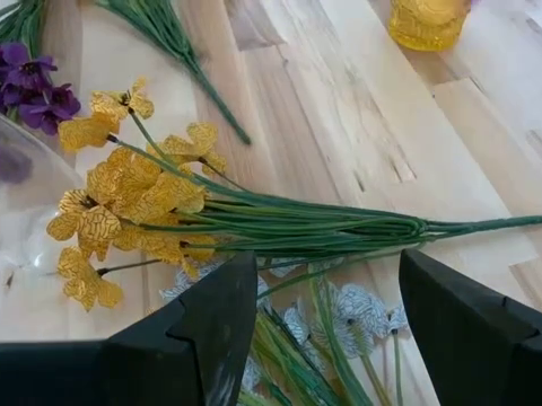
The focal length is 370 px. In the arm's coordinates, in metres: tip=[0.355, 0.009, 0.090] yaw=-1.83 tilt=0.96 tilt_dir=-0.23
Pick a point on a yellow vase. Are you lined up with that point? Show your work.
Yellow vase: at (427, 20)
Where the gripper would land, going straight down: (320, 343)
Gap right in the picture: about 0.095 m
Gap up in the picture: about 0.245 m
Picture right, in the arm's axes = (cos(yaw), sin(yaw)) = (cos(-1.83), sin(-1.83)) = (-0.256, -0.967)
Picture up, in the arm's axes = (-sin(yaw), cos(yaw)) = (0.967, -0.256)
Move = gap right * picture right + gap up * picture up = 0.095 * (-0.256, -0.967) + 0.245 * (0.967, -0.256) = (0.213, -0.155) m
Goal = tip + move = (0.355, 0.009) + (0.213, -0.155) = (0.568, -0.146) m
Length of the move = sqrt(0.213^2 + (-0.155)^2) = 0.263 m
Lined up (within 0.02 m)? 0.263 >= 0.02, so no
